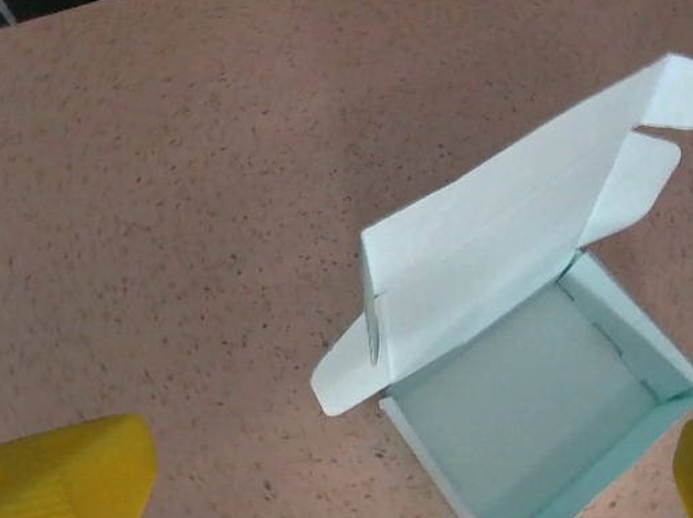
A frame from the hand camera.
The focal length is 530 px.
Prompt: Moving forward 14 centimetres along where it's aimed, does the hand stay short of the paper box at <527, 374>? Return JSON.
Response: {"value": true}

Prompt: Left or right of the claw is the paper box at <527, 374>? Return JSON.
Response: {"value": "right"}

